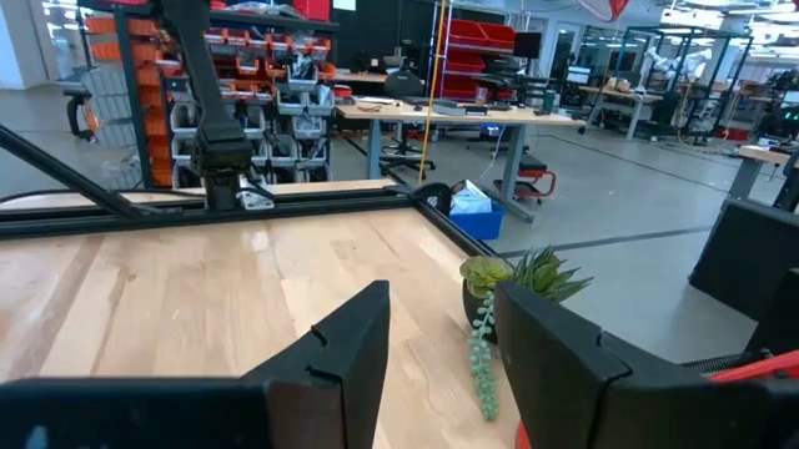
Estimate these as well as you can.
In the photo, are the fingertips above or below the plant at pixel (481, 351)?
The fingertips appear above the plant at pixel (481, 351) in the photo.
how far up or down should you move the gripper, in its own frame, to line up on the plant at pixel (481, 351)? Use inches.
The gripper should go 8.4 in down.
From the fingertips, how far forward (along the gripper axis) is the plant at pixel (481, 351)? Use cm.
25.3 cm or so.
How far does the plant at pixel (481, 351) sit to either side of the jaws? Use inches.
2.8 in to the right, more or less.
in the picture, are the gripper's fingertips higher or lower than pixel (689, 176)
The gripper's fingertips are lower in the picture.
